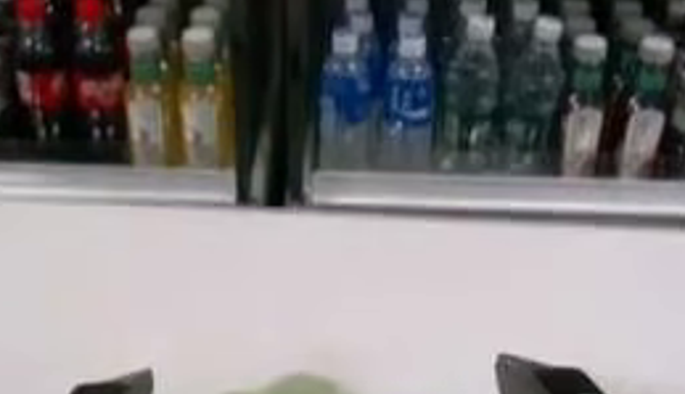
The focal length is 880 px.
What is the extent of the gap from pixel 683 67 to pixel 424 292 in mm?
866

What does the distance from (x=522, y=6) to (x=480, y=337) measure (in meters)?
0.886

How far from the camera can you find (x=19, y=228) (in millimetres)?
346

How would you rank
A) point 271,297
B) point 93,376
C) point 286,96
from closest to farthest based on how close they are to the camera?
point 93,376 → point 271,297 → point 286,96

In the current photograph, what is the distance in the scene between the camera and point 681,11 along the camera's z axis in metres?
1.156

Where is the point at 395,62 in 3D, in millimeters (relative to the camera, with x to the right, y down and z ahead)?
(64, -166, 1084)

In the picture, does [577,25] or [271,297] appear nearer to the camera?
[271,297]

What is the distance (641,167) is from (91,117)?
2.323 ft

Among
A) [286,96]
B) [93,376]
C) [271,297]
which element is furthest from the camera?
[286,96]

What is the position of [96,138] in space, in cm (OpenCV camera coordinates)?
(-32.7, -7.7, 114.9)

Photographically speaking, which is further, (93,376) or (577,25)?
(577,25)

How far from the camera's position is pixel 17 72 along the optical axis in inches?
43.18

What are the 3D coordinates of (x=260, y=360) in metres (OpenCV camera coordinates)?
(-0.027, 0.054, 0.289)

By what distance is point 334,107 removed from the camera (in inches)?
43.10

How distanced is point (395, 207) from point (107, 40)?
42.1 centimetres

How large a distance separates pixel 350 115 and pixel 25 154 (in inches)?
17.18

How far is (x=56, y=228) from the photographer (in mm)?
346

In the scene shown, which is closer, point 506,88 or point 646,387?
point 646,387

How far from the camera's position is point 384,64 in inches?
43.92

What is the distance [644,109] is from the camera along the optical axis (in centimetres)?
110.2

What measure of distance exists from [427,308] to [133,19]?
36.17 inches

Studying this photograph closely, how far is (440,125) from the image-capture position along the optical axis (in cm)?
112.3

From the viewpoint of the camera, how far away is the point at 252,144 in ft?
3.668
